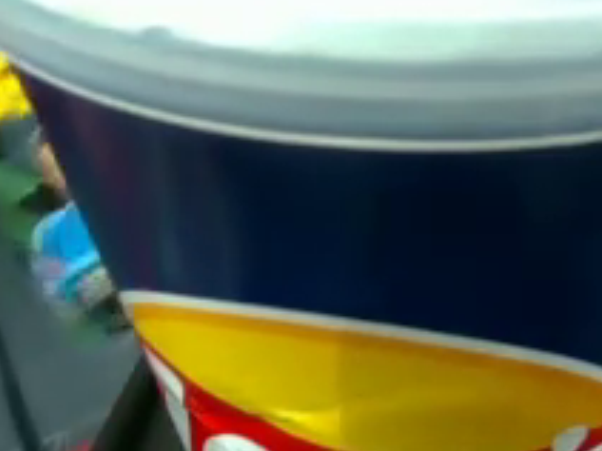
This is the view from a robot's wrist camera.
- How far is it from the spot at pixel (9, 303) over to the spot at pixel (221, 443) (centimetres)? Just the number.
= 36.2
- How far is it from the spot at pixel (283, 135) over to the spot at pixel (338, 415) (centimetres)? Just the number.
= 2.2
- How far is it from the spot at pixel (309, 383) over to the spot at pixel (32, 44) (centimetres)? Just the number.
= 2.6
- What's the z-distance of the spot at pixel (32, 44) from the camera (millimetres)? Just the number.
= 51
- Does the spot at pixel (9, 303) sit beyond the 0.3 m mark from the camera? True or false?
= true
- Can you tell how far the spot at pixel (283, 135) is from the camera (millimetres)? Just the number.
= 48
